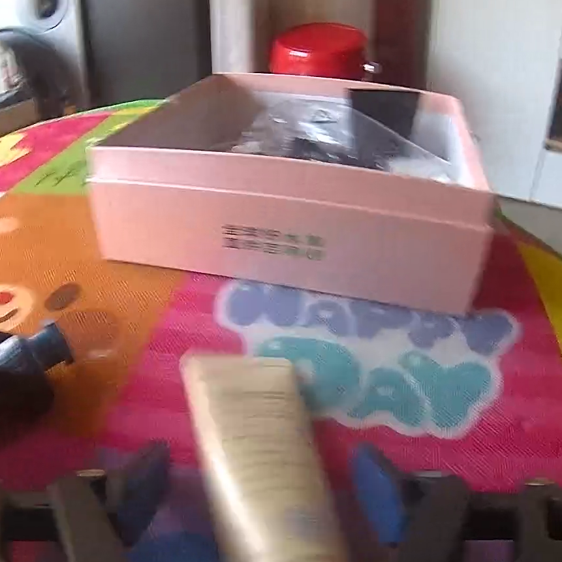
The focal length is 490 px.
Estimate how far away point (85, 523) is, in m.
0.073
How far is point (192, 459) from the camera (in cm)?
17.0
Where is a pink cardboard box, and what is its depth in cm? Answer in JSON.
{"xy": [175, 202], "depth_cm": 22.9}
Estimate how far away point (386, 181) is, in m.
0.196
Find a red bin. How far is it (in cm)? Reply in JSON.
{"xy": [309, 48], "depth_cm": 101.2}
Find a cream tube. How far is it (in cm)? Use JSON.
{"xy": [277, 526], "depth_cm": 11.8}
